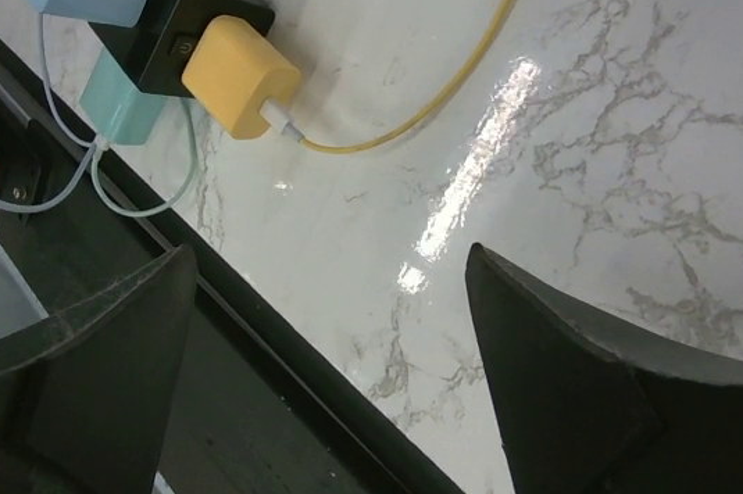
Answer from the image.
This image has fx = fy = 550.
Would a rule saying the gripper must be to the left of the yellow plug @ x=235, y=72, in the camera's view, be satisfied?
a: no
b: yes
a: no
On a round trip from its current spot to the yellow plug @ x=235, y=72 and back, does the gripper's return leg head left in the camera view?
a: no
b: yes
a: no
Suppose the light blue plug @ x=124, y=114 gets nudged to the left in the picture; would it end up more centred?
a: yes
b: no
b: no
